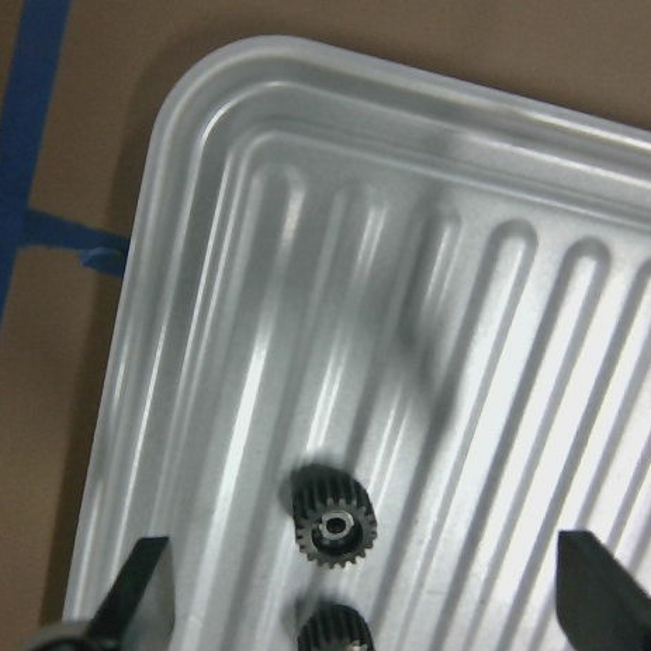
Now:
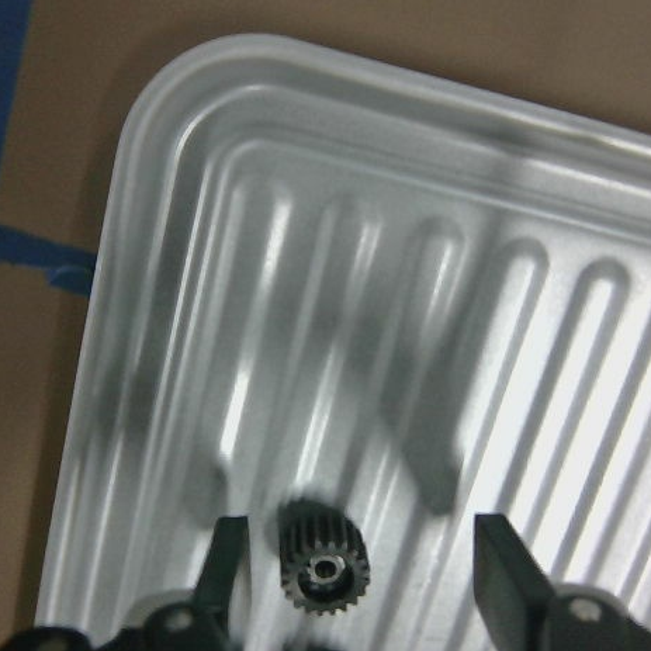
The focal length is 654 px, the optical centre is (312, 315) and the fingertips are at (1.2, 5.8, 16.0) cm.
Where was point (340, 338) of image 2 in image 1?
[349, 313]
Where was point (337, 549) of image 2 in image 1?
[347, 506]
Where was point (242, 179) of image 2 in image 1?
[260, 167]
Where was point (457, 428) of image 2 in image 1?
[455, 395]
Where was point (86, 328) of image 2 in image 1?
[119, 306]
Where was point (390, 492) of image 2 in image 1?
[394, 456]
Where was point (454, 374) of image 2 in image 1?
[452, 345]
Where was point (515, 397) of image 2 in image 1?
[507, 365]
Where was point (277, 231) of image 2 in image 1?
[292, 214]
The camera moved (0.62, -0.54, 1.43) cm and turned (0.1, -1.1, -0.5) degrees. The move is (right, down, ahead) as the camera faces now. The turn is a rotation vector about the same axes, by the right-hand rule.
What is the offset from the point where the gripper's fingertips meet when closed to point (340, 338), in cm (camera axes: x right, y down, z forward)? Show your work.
In image 1: (349, 313)
Lens distortion: small
Corrected for the turn = (349, 313) rotated by (-0.1, 1.1, 0.5) degrees = (362, 315)
Shift in y = 315 - 338 = -23 px
Pixels from centre = 315 - 315 = 0 px
Depth = (focal length * move down - pixels from centre * move ahead) / shift = (654 * (-0.54) - 0 * 1.43) / (-23) = (-353.16 - 0) / (-23) = -353.16 / (-23) = 15.4 cm
Right of the camera = (x - centre x) * depth / focal length = (340 - 312) * 15.4 / 654 = 0.7 cm
Down from the camera = (y - centre y) * depth / focal length = (338 - 315) * 15.4 / 654 = 0.5 cm
Offset = (right, down, depth) - fingertips = (0.7, 0.5, 15.4) - (1.2, 5.8, 16.0) = (-0.5, -5.3, -0.6) cm
Would closing now pinch that exact spot? no
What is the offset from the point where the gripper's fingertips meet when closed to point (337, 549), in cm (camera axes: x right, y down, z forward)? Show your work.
In image 1: (347, 506)
Lens distortion: small
Corrected for the turn = (347, 506) rotated by (-0.1, 1.1, 0.5) degrees = (358, 508)
Shift in y = 508 - 549 = -41 px
Pixels from centre = 508 - 315 = 193 px
Depth = (focal length * move down - pixels from centre * move ahead) / shift = (654 * (-0.54) - 193 * 1.43) / (-41) = (-353.16 - 275.99) / (-41) = -629.15 / (-41) = 15.3 cm
Right of the camera = (x - centre x) * depth / focal length = (337 - 312) * 15.3 / 654 = 0.6 cm
Down from the camera = (y - centre y) * depth / focal length = (549 - 315) * 15.3 / 654 = 5.5 cm
Offset = (right, down, depth) - fingertips = (0.6, 5.5, 15.3) - (1.2, 5.8, 16.0) = (-0.6, -0.3, -0.7) cm
Would closing now pinch that exact spot? yes
